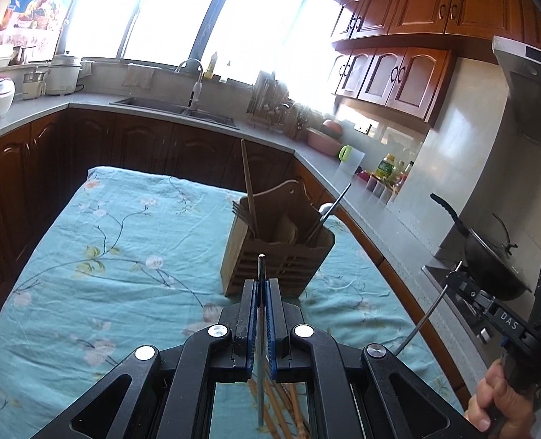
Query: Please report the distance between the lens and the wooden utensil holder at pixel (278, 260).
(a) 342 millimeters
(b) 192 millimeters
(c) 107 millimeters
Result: (a)
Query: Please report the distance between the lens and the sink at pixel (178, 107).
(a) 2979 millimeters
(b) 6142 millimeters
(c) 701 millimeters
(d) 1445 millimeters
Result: (d)
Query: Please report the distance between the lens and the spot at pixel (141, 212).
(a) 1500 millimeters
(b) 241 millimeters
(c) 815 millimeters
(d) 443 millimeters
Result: (d)
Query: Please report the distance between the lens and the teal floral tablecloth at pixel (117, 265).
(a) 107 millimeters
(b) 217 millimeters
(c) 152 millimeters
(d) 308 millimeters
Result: (d)
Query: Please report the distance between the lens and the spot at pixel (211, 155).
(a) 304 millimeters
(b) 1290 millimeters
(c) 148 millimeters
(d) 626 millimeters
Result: (b)
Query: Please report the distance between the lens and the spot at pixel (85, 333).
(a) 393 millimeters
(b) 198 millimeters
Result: (b)
